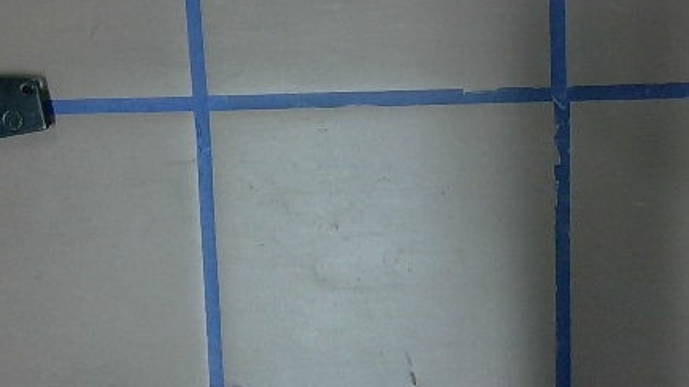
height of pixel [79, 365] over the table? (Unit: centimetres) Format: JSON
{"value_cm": 0.0}
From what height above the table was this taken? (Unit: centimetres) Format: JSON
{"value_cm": 48.5}
